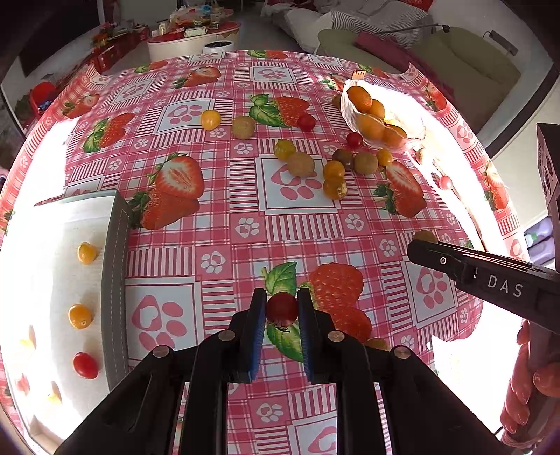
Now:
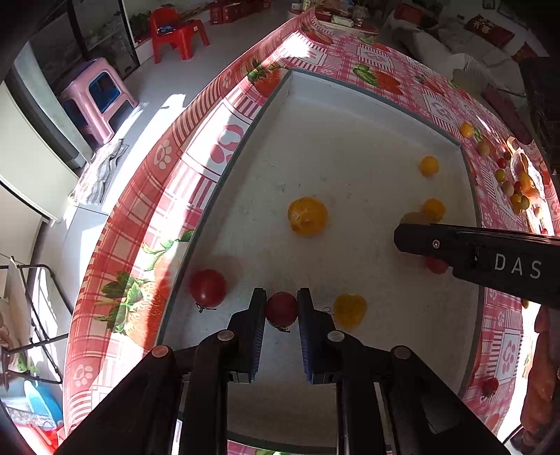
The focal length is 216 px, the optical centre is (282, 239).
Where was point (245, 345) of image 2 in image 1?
on the gripper
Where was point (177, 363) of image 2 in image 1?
on the gripper
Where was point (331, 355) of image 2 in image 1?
on the gripper
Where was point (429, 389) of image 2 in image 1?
on the gripper
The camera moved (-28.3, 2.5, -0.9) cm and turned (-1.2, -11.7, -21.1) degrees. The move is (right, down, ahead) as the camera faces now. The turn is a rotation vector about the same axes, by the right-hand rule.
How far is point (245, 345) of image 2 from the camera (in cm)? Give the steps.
In image 1: it moves with the camera, so can't triangulate
Depth by eye: about 7.3 cm
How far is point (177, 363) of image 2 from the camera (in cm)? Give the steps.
In image 1: it moves with the camera, so can't triangulate
Depth by eye: about 6.3 cm
